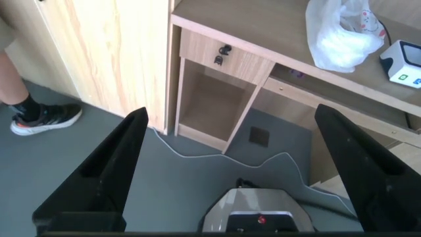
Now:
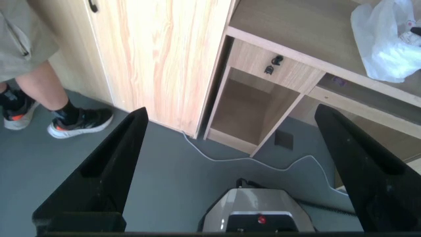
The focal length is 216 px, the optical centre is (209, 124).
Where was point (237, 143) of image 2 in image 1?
[207, 139]
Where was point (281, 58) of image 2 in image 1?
[229, 47]
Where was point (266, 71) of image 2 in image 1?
[216, 61]
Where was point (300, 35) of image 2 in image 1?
[250, 24]
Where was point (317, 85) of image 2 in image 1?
[270, 76]
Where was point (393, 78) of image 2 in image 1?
[337, 66]
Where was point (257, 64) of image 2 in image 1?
[208, 54]
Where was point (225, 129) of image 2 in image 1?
[194, 124]
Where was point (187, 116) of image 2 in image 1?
[153, 111]
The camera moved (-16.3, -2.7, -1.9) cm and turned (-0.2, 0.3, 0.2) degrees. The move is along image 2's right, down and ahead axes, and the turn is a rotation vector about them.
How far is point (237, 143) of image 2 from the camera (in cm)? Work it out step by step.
Match in image 1: (207, 139)
Lens distortion: small
Corrected for the turn = (207, 139) rotated by (0.2, -0.3, -0.2) degrees = (206, 138)
Disparity in x = 206 - 237 = -31 px
Pixels from centre = 206 - 209 = -3 px
Depth = (focal length × move right - pixels from centre × move ahead) / disparity = (216 × (-16.3) - (-3) × (-1.9)) / (-31) = (-3520.8 - 5.7) / (-31) = -3526.5 / (-31) = 113.8 cm
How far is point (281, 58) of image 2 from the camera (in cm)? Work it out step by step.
Match in image 1: (229, 47)
Lens distortion: small
Corrected for the turn = (229, 47) rotated by (0.2, -0.3, -0.2) degrees = (228, 46)
Disparity in x = 228 - 281 = -53 px
Pixels from centre = 228 - 209 = 19 px
Depth = (focal length × move right - pixels from centre × move ahead) / disparity = (216 × (-16.3) - 19 × (-1.9)) / (-53) = (-3520.8 - (-36.1)) / (-53) = -3484.7 / (-53) = 65.7 cm
